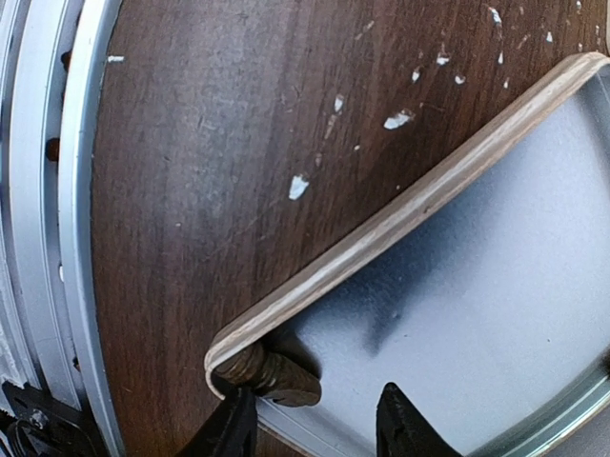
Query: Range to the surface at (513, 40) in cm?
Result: Roughly 7.2 cm
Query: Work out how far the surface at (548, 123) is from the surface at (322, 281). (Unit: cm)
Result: Roughly 8.5 cm
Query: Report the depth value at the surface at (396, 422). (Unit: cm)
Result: Roughly 7.2 cm
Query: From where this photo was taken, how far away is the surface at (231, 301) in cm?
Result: Roughly 9.9 cm
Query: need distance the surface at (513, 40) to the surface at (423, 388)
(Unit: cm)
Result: Roughly 12.5 cm
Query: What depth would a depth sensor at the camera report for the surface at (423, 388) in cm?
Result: Roughly 10.9 cm
